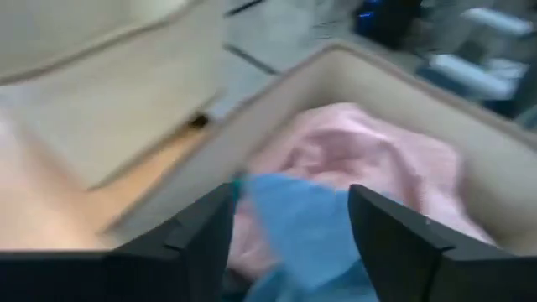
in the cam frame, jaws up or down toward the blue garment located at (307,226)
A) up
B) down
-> B
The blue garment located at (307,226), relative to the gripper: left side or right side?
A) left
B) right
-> B
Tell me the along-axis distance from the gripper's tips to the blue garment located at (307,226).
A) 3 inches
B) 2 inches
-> A
